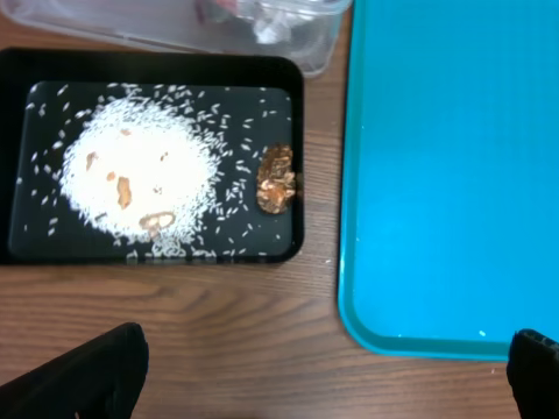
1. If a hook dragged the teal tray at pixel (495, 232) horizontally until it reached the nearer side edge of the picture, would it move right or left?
right
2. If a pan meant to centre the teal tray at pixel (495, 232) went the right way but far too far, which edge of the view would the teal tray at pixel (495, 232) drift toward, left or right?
left
